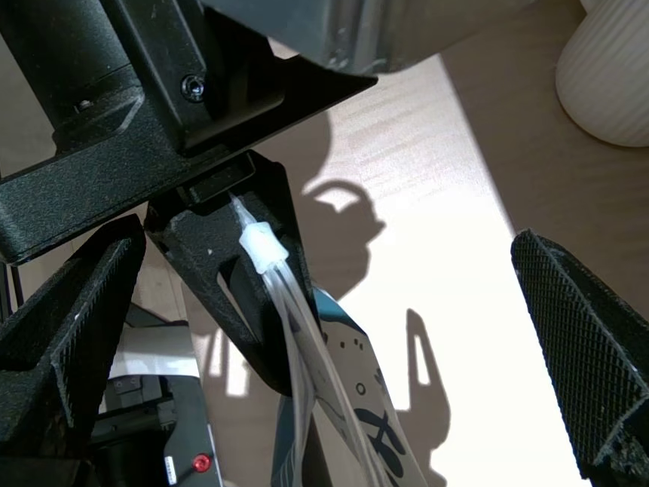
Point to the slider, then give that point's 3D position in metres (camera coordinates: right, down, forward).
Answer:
(263, 244), at (-0.017, 0.000, 0.135)

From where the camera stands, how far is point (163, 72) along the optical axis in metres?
0.103

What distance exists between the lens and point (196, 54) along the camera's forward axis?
0.342 ft

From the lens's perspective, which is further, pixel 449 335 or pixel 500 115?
pixel 500 115

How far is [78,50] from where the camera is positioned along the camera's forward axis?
0.362 ft

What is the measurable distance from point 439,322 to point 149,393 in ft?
2.267

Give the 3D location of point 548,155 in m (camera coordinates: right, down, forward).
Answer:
(0.141, -0.056, 0.321)

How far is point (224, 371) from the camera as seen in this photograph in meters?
0.285

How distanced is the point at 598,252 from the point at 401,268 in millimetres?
117

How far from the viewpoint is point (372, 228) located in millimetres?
308

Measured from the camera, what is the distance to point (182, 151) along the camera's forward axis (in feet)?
0.370

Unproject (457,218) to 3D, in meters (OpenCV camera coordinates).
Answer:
(0.082, -0.016, 0.310)

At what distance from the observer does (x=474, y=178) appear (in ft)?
1.042

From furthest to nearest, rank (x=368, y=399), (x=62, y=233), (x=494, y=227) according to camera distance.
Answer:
1. (x=494, y=227)
2. (x=368, y=399)
3. (x=62, y=233)

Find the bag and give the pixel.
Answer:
[362,401]

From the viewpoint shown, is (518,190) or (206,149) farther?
(518,190)

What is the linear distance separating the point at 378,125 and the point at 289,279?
217 mm

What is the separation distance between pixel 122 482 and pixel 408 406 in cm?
70.3

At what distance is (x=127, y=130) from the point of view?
4.16 inches
